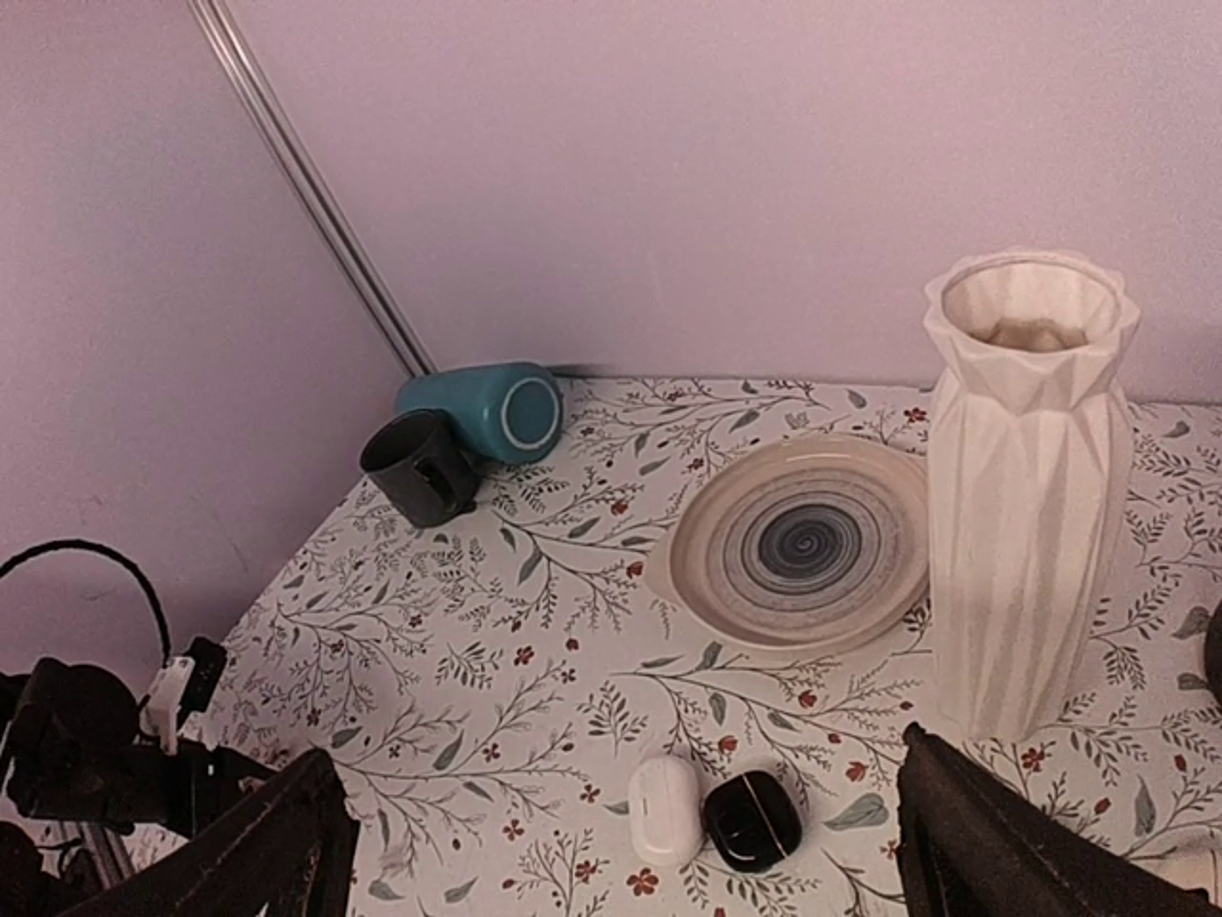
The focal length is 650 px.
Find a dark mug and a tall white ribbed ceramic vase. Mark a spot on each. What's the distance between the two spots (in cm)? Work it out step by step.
Dark mug: at (413, 459), depth ≈ 56.9 cm
Tall white ribbed ceramic vase: at (1033, 329), depth ≈ 19.1 cm
Gap across the image ≈ 32.9 cm
Depth gap = 56.9 − 19.1 = 37.8 cm
Total distance = √(gap across the image² + depth gap²) = √(32.9² + 37.8²) = 50.1 cm
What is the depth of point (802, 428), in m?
0.526
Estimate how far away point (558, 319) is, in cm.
69.4
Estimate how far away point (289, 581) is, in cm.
66.3
